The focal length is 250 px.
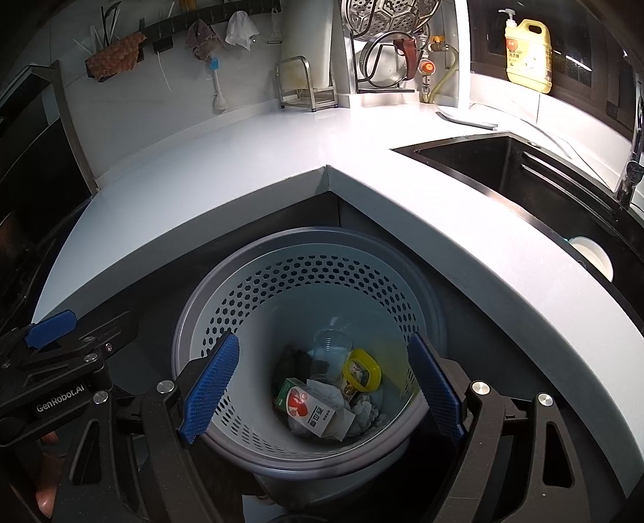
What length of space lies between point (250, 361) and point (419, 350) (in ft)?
1.029

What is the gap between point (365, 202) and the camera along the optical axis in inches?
10.06

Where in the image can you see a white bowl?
(591,254)

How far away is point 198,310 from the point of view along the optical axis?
0.255 m

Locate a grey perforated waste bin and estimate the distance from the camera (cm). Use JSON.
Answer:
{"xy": [314, 278], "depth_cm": 35.0}

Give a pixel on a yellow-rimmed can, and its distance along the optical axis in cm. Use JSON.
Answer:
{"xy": [361, 369], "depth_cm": 36.8}

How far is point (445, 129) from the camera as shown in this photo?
0.392m

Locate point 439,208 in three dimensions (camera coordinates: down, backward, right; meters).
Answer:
(-0.048, -0.200, 0.103)

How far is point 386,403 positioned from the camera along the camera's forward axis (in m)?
0.331

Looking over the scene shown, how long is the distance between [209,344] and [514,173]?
0.690 meters

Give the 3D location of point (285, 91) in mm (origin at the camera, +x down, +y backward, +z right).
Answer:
(-567, -691, -121)

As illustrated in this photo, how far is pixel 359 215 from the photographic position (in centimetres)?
31.7

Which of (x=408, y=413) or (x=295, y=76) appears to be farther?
(x=295, y=76)

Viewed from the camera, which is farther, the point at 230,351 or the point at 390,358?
the point at 390,358

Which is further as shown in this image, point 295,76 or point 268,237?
point 295,76

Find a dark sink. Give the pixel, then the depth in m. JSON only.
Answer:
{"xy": [526, 167], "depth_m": 0.401}

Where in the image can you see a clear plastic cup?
(332, 343)

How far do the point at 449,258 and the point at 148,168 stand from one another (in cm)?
65.8

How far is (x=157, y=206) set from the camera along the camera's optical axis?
0.287 m

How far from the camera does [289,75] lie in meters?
0.594

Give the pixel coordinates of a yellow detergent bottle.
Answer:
(528, 58)

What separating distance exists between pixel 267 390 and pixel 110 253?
1.054 feet

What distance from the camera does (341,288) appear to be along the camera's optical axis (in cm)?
34.9
